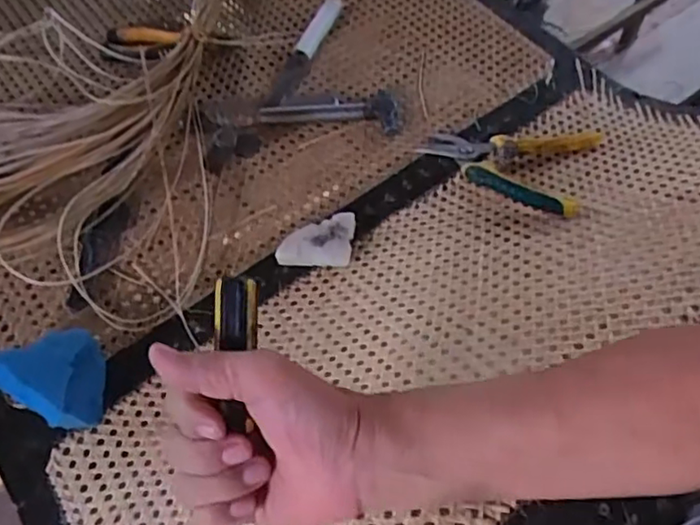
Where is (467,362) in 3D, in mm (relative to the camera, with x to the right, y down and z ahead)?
(87, 75, 467)

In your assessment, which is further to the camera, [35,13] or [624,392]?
[35,13]

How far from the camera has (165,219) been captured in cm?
64.3

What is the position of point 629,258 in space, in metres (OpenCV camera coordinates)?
(0.223, -0.004, 0.498)

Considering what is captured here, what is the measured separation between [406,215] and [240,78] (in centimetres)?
27.2

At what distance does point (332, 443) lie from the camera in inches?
12.47

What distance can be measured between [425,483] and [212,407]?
0.396 ft

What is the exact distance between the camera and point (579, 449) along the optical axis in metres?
0.322

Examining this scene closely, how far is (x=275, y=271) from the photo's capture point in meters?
0.613

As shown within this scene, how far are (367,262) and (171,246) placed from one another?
7.82 inches

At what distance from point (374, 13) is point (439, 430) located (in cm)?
61.1

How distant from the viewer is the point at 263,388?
31.8 cm

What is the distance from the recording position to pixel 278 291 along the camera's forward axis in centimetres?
60.3

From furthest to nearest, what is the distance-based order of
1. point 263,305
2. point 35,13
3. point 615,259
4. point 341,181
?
point 35,13, point 341,181, point 263,305, point 615,259

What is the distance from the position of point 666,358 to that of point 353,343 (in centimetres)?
25.6

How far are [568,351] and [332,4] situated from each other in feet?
1.801

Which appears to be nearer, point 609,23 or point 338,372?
point 338,372

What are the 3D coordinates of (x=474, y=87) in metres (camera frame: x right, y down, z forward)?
(0.145, -0.204, 0.727)

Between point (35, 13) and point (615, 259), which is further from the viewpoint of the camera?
point (35, 13)

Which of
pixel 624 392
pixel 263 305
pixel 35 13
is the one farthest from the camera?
pixel 35 13

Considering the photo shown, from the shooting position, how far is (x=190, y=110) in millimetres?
683

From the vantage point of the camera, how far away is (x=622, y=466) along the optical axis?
32.4cm

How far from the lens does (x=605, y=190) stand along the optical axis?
0.581m
